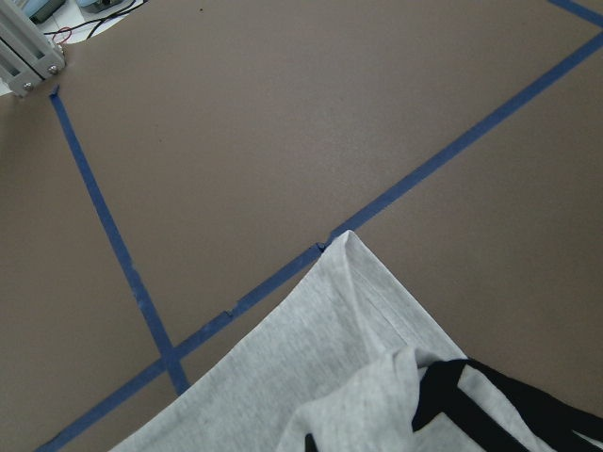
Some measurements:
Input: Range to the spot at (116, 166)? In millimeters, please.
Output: 398 millimeters
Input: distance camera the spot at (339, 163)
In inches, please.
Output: 12.9 inches
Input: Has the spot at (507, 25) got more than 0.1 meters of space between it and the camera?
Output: yes
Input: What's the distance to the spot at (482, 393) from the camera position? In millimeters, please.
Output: 228 millimeters
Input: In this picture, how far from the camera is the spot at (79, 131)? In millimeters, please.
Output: 437 millimeters
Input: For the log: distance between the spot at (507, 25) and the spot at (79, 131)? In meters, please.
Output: 0.403 meters
